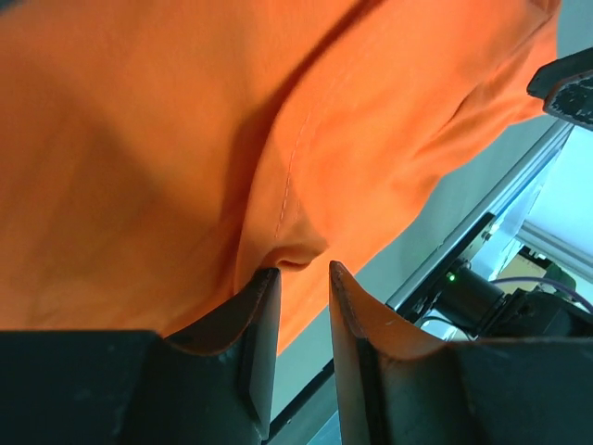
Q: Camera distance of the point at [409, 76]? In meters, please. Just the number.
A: 0.128
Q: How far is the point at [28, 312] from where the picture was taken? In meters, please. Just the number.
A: 0.085
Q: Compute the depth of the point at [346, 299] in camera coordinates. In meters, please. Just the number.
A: 0.101
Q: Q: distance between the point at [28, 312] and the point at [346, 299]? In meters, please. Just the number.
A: 0.079
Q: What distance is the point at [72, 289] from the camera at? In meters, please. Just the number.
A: 0.088
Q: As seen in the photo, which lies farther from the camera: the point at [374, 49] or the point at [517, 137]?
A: point at [517, 137]
